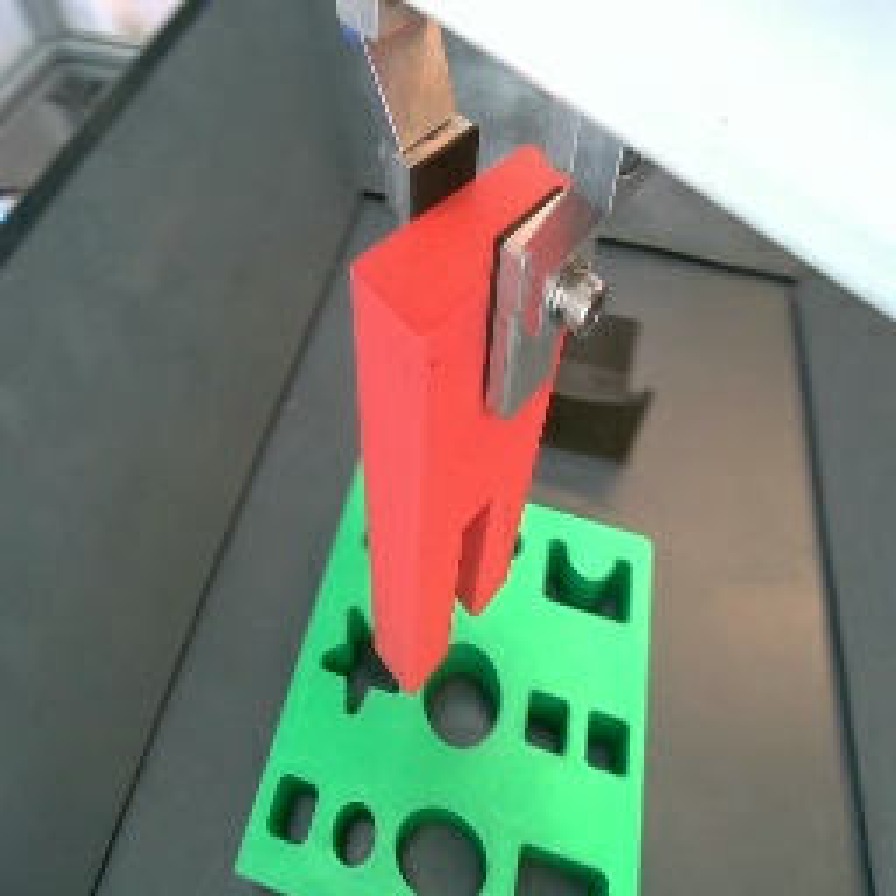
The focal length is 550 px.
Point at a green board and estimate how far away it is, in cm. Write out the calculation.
Pixel: (358, 771)
Edge pixels: (292, 680), (645, 736)
Size in pixels = √((645 − 292)² + (736 − 680)²) = 357 px
True size ≈ 23.2 cm
Distance = focal length × true size / size in pixels = 550 × 23.2 / 357 = 35.7 cm
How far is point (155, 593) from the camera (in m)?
0.413
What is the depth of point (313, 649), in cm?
37.5
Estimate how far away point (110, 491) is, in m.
0.400
